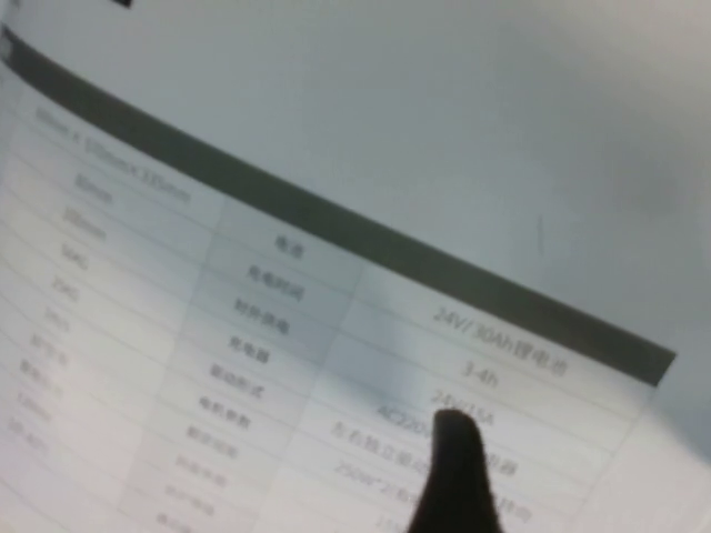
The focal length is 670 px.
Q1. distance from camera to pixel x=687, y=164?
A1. 0.129 meters.

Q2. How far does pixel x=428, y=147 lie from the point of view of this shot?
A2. 0.141 meters.

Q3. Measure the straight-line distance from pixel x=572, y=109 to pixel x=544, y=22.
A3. 0.018 meters.

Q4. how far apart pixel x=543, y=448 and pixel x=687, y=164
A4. 0.064 meters.

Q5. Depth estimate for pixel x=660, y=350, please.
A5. 0.134 meters.

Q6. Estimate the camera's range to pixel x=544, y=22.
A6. 0.131 meters.

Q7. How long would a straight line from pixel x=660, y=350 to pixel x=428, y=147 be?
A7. 0.062 meters.

